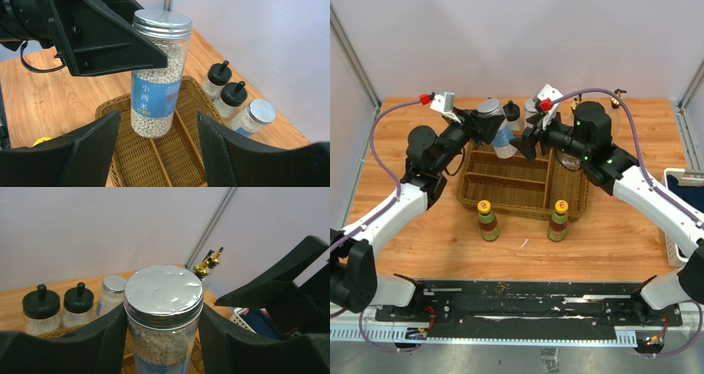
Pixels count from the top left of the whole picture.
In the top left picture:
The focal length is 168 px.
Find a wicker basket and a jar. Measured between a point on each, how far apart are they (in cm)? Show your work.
Wicker basket: at (128, 163), depth ≈ 40.4 cm
Jar: at (157, 78), depth ≈ 17.1 cm
Difference in the image plane ≈ 20.3 cm
Depth difference = 40.4 - 17.1 = 23.3 cm
Distance = √(difference in the image plane² + depth difference²) = √(20.3² + 23.3²) = 30.9 cm
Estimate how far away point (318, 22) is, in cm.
36.3
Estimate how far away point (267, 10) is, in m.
0.439
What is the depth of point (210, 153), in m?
0.102
